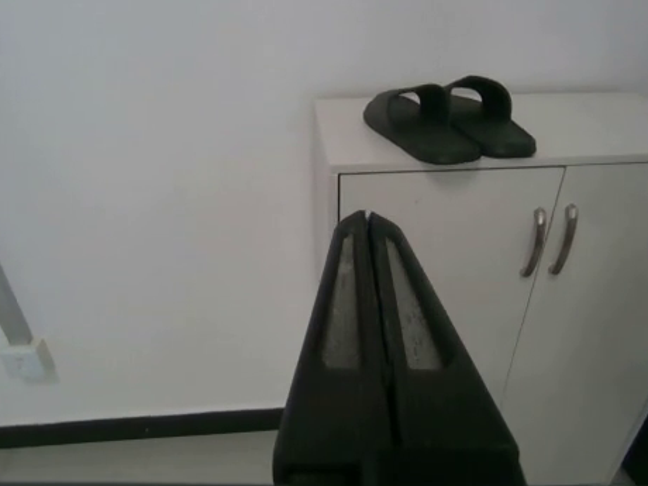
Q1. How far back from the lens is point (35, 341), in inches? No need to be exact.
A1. 30

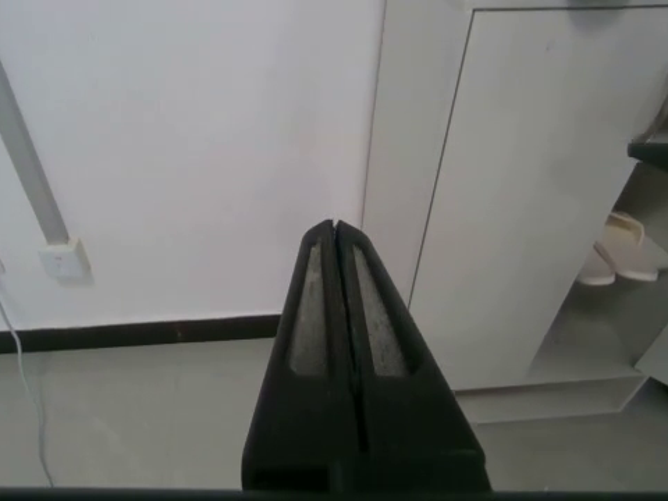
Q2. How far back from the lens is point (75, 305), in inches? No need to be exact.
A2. 30

